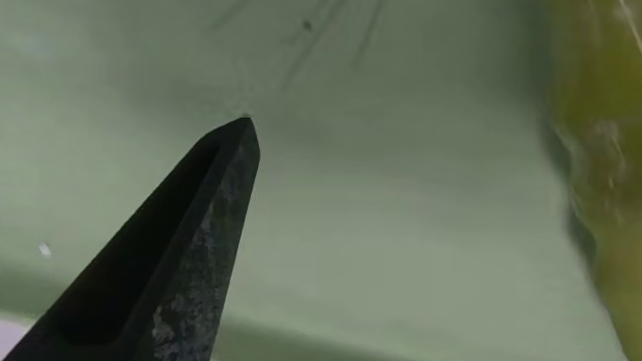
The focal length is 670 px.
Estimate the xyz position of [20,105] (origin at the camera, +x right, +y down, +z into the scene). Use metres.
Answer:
(-0.069, -0.018, 0.172)

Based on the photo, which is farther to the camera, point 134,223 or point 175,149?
point 175,149

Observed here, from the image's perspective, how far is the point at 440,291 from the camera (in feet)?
0.558

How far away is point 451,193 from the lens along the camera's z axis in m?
0.161

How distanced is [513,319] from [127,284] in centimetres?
11.3

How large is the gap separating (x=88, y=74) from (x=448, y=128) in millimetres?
85

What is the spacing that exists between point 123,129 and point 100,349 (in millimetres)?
98

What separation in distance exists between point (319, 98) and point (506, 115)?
0.044 meters

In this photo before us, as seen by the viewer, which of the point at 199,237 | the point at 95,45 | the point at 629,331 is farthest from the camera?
the point at 95,45

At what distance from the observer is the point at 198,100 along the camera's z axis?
0.164 meters

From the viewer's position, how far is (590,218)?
0.135 meters

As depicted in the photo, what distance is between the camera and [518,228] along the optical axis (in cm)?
16.1

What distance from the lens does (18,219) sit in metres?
0.182

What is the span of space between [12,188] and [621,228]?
145mm

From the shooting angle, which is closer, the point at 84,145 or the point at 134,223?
the point at 134,223

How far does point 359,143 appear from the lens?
160 mm

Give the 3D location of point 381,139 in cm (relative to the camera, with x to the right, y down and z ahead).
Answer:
(1.5, -1.0, 15.9)

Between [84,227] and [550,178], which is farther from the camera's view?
[84,227]

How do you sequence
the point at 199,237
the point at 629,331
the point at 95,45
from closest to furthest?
the point at 199,237
the point at 629,331
the point at 95,45

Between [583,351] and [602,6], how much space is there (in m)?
0.098

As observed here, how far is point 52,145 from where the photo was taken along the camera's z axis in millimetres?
174

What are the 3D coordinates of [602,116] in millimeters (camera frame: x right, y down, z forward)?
(54, -12, 121)

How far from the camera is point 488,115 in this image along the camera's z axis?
153 millimetres
